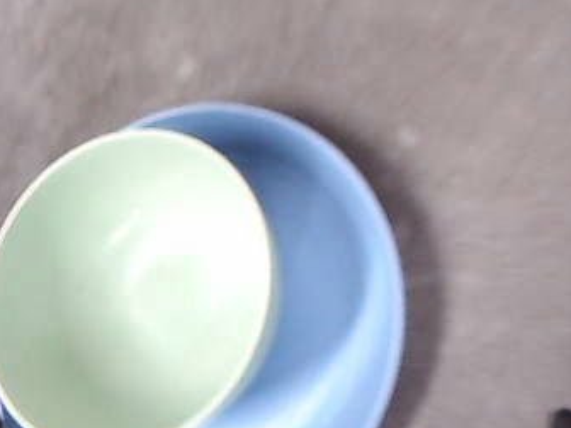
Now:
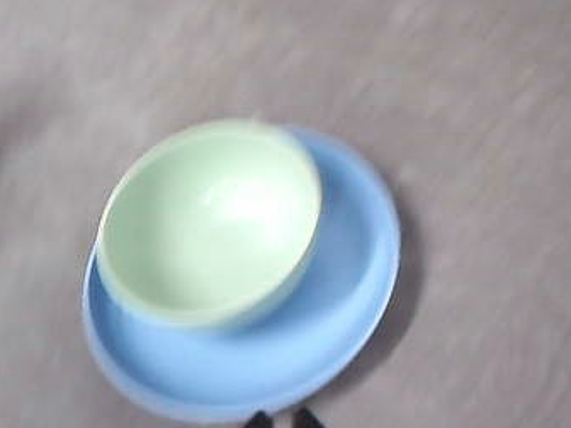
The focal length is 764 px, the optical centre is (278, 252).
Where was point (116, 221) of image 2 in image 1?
[6, 291]
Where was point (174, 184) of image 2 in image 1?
[79, 213]
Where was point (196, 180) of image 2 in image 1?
[109, 202]
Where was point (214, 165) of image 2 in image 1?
[129, 178]
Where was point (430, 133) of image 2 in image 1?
[434, 65]
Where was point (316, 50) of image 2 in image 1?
out of view
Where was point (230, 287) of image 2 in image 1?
[180, 350]
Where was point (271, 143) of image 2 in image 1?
[194, 149]
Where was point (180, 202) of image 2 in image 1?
[96, 234]
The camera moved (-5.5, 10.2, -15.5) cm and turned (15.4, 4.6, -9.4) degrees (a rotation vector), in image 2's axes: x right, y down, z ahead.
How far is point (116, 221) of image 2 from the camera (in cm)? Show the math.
Same point in image 1: (6, 291)
Lens distortion: small
Corrected for the turn = (6, 291) rotated by (-15.4, -4.6, 9.4) degrees = (-100, 454)
Disparity in y = 454 - 221 = 233 px
Pixels from centre = 454 - 252 = 202 px
Depth = (focal length * move down - pixels from centre * move ahead) / disparity = (764 * 10.2 - 202 * (-15.5)) / 233 = (7792.8 - (-3131)) / 233 = 10923.8 / 233 = 46.9 cm
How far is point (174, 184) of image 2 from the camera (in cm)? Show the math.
Same point in image 1: (79, 213)
Lens distortion: small
Corrected for the turn = (79, 213) rotated by (-15.4, -4.6, 9.4) degrees = (0, 383)
Disparity in y = 383 - 184 = 199 px
Pixels from centre = 383 - 252 = 131 px
Depth = (focal length * move down - pixels from centre * move ahead) / disparity = (764 * 10.2 - 131 * (-15.5)) / 199 = (7792.8 - (-2030.5)) / 199 = 9823.3 / 199 = 49.4 cm
